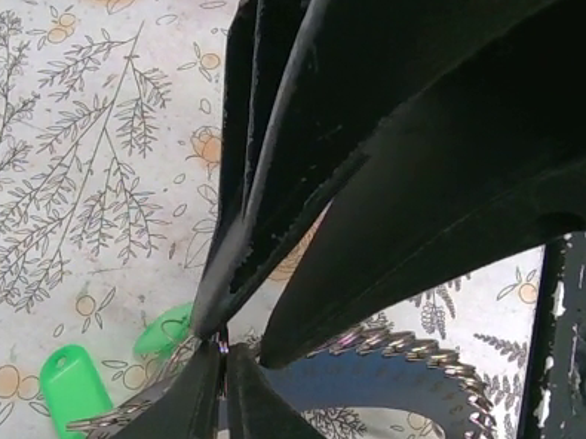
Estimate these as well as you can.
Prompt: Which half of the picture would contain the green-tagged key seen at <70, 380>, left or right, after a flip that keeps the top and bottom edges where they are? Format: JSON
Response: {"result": "right"}

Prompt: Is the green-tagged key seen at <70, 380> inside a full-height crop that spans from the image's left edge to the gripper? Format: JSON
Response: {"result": "yes"}

